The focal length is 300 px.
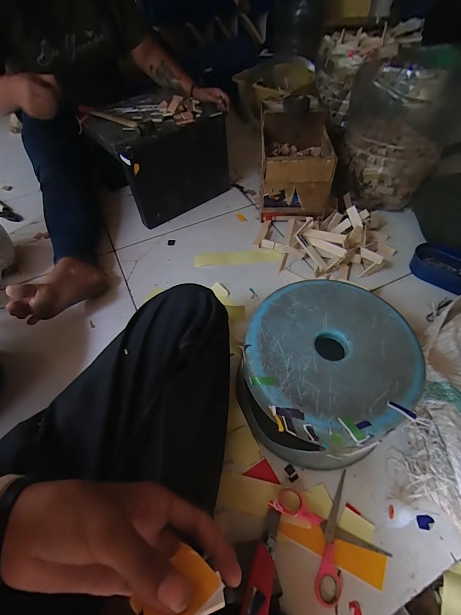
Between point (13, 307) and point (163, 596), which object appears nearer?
point (163, 596)

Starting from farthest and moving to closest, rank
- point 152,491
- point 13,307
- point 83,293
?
point 83,293, point 13,307, point 152,491

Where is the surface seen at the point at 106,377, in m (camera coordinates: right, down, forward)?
(-0.159, 0.090, 0.385)

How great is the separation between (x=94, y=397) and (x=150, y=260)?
0.418m

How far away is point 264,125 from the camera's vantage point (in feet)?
2.319

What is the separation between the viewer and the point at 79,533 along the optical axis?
18.7 cm

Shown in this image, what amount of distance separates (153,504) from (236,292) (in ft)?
1.550

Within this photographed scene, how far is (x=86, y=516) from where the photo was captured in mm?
193

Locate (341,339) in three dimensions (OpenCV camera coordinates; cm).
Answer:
(14.9, 4.3, 39.8)

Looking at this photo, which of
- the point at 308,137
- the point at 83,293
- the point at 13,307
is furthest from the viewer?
the point at 308,137

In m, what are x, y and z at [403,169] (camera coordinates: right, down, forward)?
(0.394, -0.313, 0.676)

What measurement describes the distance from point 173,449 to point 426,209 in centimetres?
76.8

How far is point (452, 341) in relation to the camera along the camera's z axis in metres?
0.471

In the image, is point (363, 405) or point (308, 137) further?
point (308, 137)

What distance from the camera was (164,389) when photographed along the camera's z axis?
0.372 meters

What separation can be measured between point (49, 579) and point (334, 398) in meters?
0.296

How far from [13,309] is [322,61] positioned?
3.176ft

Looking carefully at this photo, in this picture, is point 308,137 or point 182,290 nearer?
point 182,290

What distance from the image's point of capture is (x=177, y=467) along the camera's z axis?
35.8 centimetres

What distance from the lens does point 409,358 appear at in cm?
37.2

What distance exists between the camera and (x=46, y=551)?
189 millimetres

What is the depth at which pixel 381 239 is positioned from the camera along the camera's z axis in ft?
2.383

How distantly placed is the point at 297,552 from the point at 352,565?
2.76 inches
